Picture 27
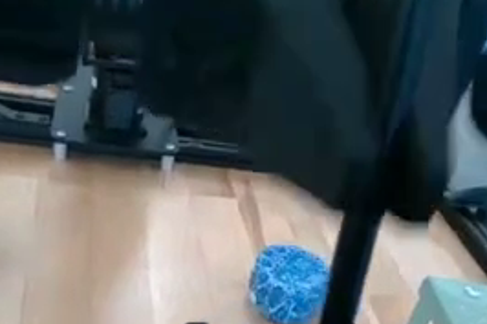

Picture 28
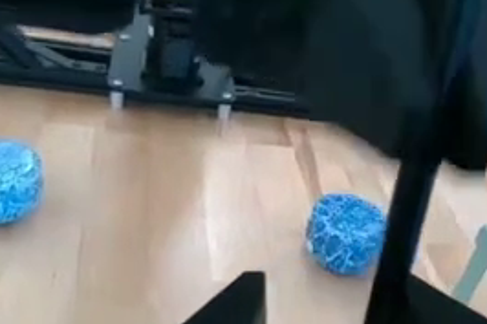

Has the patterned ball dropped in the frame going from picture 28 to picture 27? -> Yes.
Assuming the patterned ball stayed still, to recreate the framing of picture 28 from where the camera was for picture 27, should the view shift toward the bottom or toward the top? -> Toward the bottom.
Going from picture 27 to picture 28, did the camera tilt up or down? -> Down.
